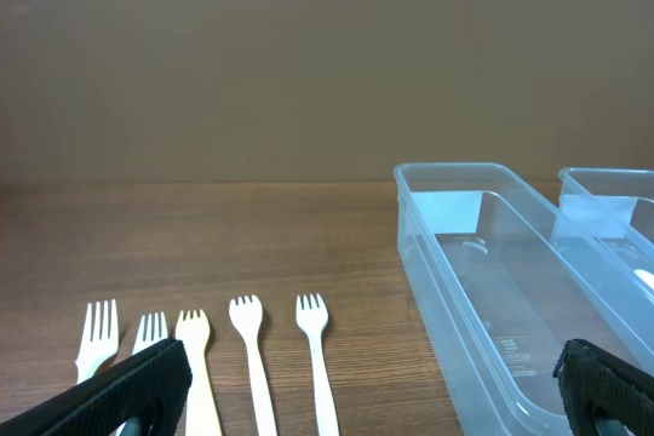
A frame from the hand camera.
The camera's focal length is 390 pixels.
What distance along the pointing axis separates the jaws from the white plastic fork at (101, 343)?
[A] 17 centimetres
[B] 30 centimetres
[A]
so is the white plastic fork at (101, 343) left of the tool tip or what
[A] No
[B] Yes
[B]
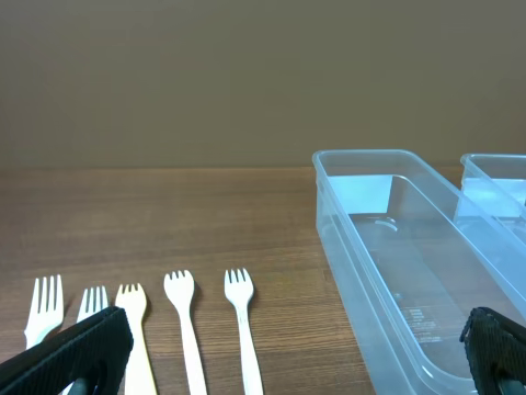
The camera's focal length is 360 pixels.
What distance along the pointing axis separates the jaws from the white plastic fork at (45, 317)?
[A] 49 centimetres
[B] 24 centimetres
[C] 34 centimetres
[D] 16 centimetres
[D]
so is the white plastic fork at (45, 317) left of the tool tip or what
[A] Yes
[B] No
[A]
